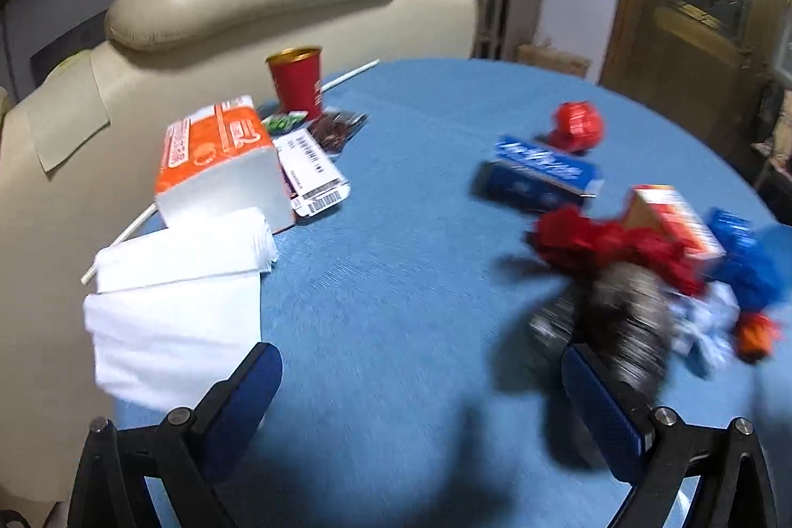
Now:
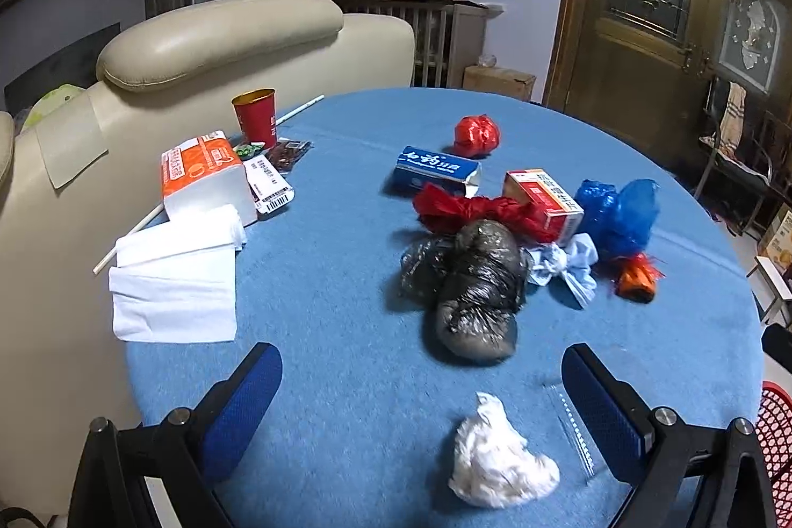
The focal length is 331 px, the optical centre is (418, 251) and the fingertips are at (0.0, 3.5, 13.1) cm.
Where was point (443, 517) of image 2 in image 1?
out of view
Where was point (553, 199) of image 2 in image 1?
[689, 233]
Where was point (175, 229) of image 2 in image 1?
[173, 242]
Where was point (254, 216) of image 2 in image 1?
[290, 219]
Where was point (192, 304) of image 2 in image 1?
[196, 363]
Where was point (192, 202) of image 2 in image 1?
[197, 201]
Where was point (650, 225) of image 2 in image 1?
[789, 281]
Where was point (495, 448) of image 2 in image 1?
out of view
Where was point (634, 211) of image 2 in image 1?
[774, 261]
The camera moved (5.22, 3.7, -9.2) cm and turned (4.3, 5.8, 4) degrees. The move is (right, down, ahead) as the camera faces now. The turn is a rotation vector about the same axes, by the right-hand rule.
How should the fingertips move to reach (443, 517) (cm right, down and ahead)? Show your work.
Same point in image 1: out of view, so can't triangulate
Depth by eye ≈ 13.9 cm
Right of the camera ≈ 1.4 cm
Down from the camera ≈ 14.7 cm
Offset = (right, down, depth) - fingertips = (1.4, 14.7, 13.9) - (0.0, 3.5, 13.1) = (1.4, 11.2, 0.8) cm
Would the fingertips close on that exact spot? no
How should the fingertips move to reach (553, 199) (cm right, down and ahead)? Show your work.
Same point in image 1: (689, 233)
Lens distortion: too large to triangulate
Depth by eye ≈ 29.6 cm
Right of the camera ≈ 12.9 cm
Down from the camera ≈ -5.0 cm
Offset = (right, down, depth) - fingertips = (12.9, -5.0, 29.6) - (0.0, 3.5, 13.1) = (12.9, -8.5, 16.5) cm
Would the fingertips close on that exact spot? no
